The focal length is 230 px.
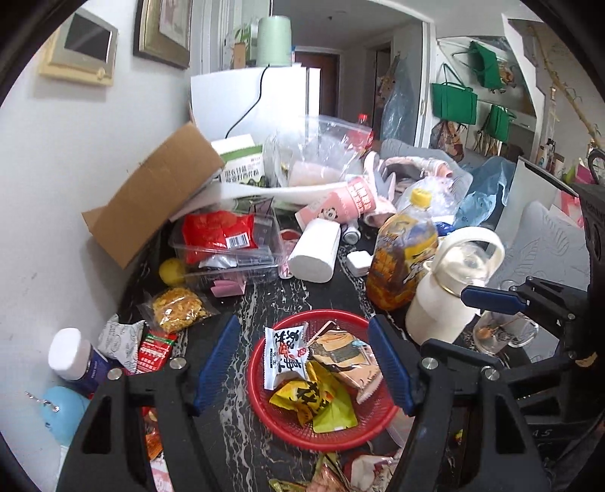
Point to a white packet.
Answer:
(284, 356)

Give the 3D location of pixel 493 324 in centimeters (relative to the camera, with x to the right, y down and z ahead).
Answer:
(29.4, 10.4, 25.4)

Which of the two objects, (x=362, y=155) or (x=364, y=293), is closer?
(x=364, y=293)

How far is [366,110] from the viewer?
8.339ft

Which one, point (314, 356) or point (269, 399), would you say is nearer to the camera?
point (269, 399)

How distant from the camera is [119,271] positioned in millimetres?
385

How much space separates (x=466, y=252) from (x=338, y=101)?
146.41 inches

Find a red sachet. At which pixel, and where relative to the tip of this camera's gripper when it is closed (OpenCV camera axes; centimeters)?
(155,349), offset (-22.2, 10.8, 15.2)

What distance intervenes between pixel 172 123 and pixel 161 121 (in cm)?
10.8

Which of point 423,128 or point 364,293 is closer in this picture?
point 364,293

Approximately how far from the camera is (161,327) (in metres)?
0.309

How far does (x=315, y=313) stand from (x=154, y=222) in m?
0.262

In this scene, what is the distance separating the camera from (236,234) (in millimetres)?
414

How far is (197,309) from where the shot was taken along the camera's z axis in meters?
0.342

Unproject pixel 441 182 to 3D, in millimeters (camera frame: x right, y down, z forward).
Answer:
(347, -182, 482)

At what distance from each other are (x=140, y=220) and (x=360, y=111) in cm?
325.0

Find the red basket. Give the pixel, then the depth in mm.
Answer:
(342,432), 205 mm

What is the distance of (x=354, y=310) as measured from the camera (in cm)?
37.5

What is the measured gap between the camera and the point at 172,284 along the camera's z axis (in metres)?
0.375

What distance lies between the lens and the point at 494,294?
0.434 feet
